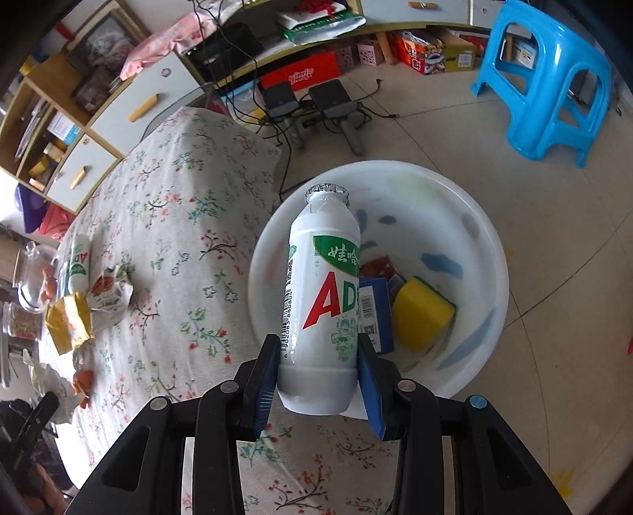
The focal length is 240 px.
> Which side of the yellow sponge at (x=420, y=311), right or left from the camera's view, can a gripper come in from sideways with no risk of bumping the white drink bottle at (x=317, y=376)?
Right
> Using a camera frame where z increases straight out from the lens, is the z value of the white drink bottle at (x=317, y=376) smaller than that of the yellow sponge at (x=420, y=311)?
Yes
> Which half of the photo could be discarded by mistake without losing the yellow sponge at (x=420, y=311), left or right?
Left
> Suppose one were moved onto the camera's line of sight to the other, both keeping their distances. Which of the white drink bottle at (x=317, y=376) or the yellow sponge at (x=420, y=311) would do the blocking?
The white drink bottle
